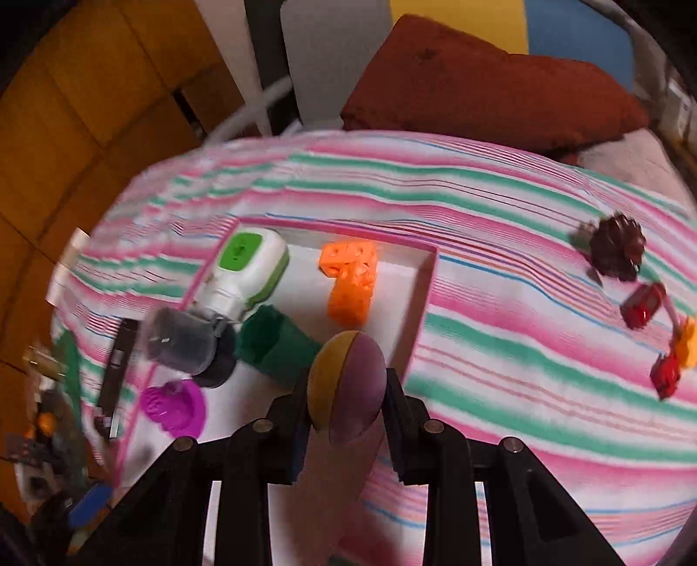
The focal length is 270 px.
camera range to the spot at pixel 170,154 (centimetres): 78.6
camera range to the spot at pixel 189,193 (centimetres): 35.5
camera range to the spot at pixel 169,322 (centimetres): 14.4
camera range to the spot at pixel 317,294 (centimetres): 20.3
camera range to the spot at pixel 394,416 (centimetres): 9.1
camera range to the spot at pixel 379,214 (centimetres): 23.1
